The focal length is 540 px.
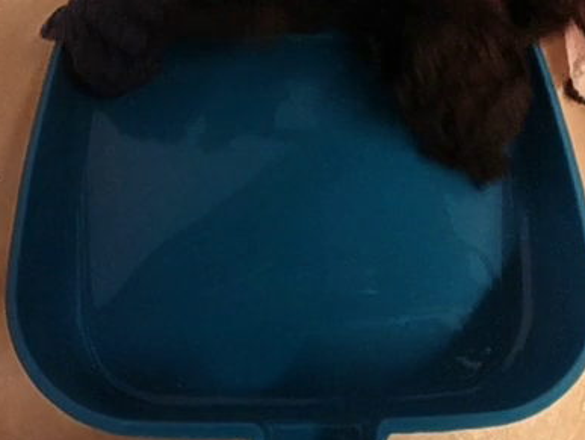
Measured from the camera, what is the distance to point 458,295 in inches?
4.73

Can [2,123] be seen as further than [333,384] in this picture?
Yes

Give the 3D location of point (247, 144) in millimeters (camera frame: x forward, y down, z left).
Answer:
(129, -18, 11)

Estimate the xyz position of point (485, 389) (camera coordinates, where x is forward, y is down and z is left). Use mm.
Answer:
(107, 37, -42)

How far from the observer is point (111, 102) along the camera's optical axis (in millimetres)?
133

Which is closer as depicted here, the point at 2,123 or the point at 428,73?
the point at 428,73

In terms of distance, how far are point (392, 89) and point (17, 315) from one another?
0.10m

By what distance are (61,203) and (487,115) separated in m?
0.10

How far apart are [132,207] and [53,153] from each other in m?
0.02

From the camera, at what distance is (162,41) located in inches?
4.97

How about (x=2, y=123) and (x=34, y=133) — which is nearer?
(x=34, y=133)

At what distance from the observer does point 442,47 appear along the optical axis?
4.31 inches

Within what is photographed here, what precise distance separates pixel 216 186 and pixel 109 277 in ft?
0.11

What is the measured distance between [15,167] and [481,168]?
123 millimetres

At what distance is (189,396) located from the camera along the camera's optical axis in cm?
11.4

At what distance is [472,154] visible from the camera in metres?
0.12

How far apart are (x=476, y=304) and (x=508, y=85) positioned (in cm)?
5.1

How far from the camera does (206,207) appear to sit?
0.412 feet

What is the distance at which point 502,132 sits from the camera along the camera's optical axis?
0.11 metres

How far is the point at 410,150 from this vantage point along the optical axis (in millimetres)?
128

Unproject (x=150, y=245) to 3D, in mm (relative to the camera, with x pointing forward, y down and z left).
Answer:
(124, 6, 34)
